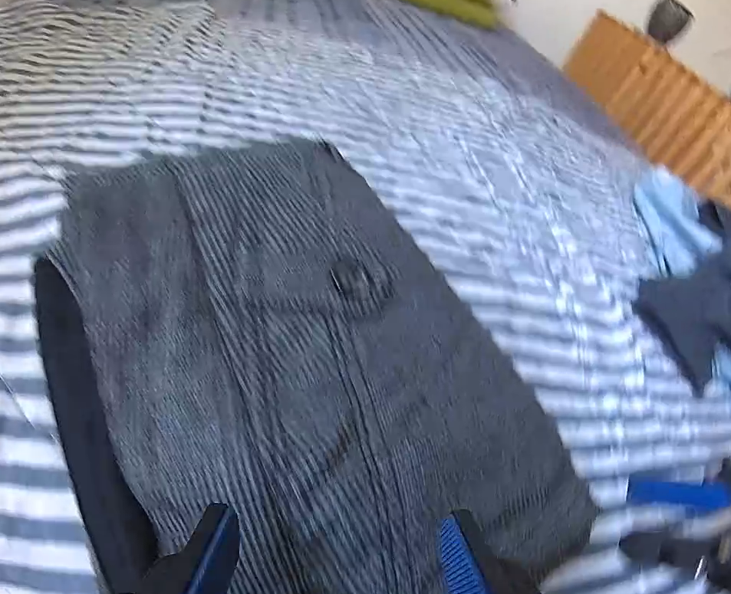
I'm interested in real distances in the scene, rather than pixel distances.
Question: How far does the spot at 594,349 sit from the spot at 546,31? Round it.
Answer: 172 centimeters

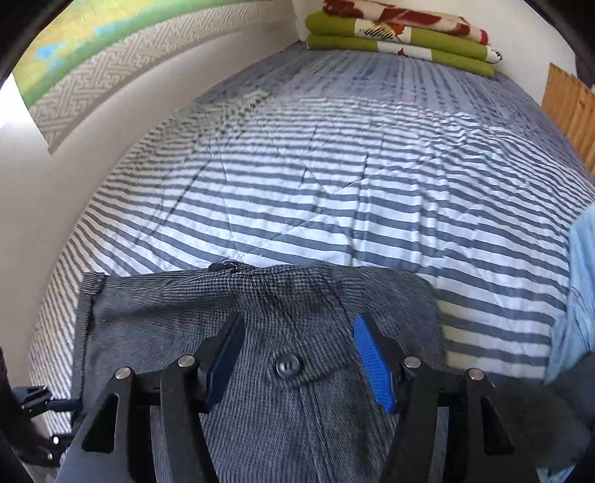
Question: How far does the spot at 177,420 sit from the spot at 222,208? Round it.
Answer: 26 centimeters

